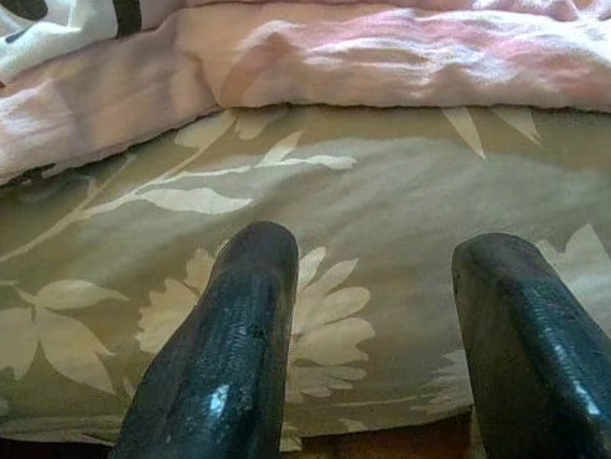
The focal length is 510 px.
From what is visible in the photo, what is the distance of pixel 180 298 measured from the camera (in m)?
0.216

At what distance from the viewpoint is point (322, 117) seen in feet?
0.683

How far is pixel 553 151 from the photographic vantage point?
18.8 centimetres

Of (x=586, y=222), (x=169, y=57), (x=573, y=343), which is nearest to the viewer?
(x=573, y=343)

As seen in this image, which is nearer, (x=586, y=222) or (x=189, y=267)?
(x=586, y=222)

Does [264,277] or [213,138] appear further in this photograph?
[213,138]

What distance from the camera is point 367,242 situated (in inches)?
7.89

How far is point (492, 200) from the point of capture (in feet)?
0.631

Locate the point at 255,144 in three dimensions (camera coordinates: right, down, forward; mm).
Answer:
(-21, -36, 213)

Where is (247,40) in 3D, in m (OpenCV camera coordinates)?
(-0.024, -0.078, 0.204)

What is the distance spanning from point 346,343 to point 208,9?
151 millimetres

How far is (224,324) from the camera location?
6.4 centimetres

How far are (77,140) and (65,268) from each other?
0.183 feet

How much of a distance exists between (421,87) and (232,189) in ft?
0.289

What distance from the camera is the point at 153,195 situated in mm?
215

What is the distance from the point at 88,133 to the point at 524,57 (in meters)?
0.179

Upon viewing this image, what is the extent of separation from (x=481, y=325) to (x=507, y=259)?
12 millimetres

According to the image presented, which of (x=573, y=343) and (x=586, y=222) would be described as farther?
(x=586, y=222)

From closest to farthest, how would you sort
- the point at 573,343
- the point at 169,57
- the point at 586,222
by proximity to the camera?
1. the point at 573,343
2. the point at 586,222
3. the point at 169,57

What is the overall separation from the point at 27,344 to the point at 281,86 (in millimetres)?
163

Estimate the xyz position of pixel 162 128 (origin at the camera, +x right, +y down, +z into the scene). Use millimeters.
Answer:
(-62, -44, 220)

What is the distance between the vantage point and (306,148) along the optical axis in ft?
0.679

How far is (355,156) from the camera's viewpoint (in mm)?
202
